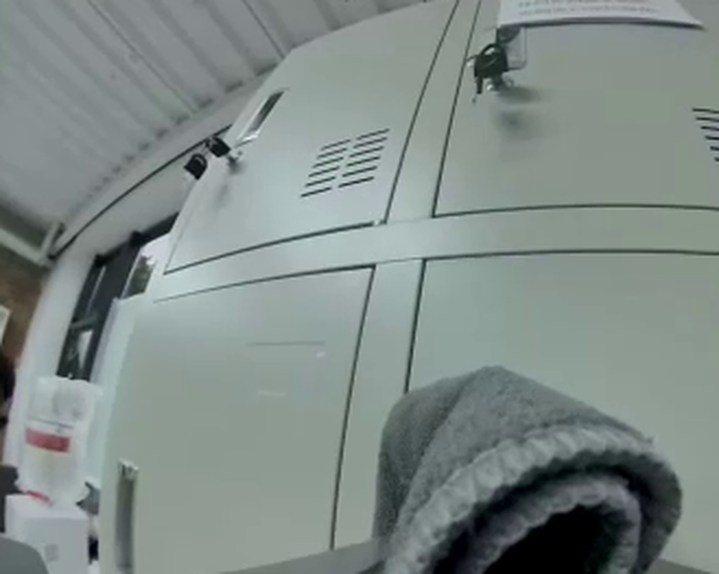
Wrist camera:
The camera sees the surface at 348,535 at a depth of 128 millimeters.
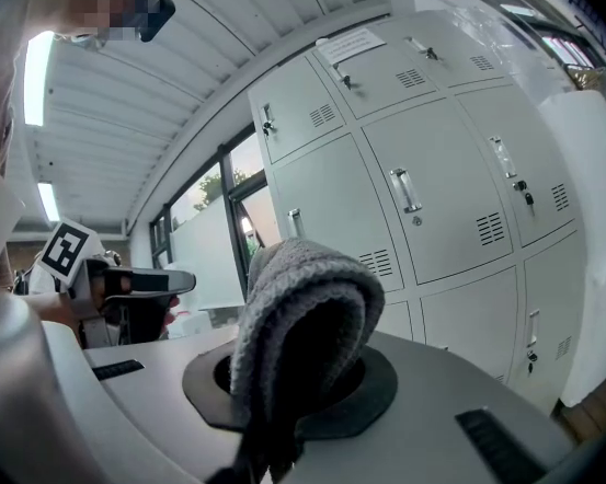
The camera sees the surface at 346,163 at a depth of 399 millimeters.
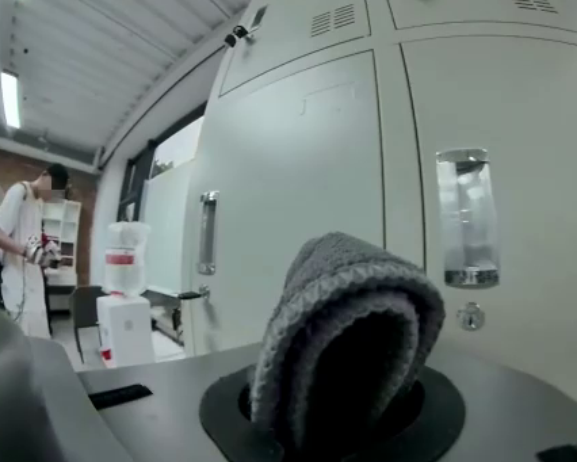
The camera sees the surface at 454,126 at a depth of 119 millimeters.
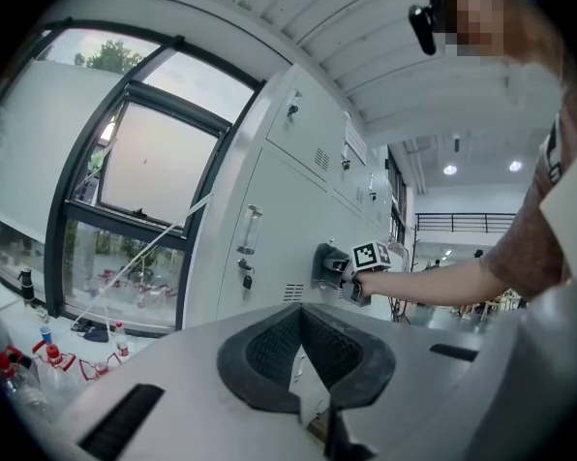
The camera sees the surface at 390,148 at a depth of 3614 millimeters.
